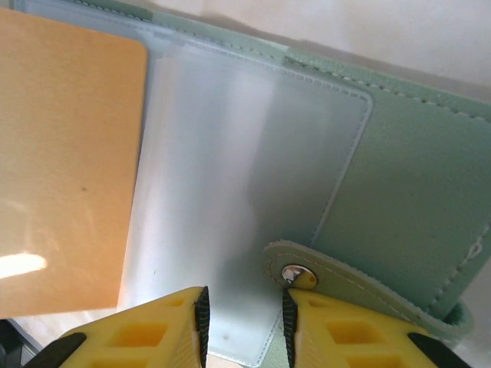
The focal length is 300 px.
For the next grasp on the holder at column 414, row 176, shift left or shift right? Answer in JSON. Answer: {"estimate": "right"}
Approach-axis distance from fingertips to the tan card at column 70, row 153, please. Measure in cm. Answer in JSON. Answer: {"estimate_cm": 1.5}
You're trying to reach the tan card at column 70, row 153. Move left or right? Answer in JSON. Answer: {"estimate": "left"}
